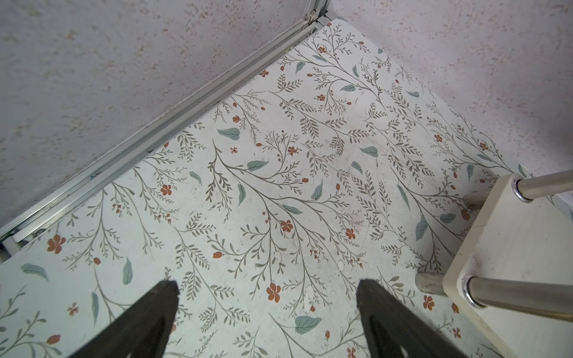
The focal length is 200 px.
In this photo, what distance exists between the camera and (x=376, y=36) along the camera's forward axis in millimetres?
419

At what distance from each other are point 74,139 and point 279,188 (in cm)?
26.9

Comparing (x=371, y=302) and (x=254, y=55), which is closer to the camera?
(x=371, y=302)

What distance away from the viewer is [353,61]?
382 mm

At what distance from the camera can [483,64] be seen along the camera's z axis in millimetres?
341

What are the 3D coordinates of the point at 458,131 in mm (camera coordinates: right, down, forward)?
(338, -78, 364)

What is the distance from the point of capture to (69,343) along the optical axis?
19.5 cm

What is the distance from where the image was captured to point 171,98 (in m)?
0.331

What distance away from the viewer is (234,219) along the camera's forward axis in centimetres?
25.8

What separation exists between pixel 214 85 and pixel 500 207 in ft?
1.474

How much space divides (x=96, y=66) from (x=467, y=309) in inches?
18.32

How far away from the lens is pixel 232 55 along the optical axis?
0.371 metres

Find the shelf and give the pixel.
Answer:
(511, 248)

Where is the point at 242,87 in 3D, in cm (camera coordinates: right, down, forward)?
(-5.0, -13.8, 32.9)

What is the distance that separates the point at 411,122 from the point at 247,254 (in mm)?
347

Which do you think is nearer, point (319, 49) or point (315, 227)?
point (315, 227)

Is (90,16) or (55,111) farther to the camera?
(55,111)

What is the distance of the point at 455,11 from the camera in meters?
0.324
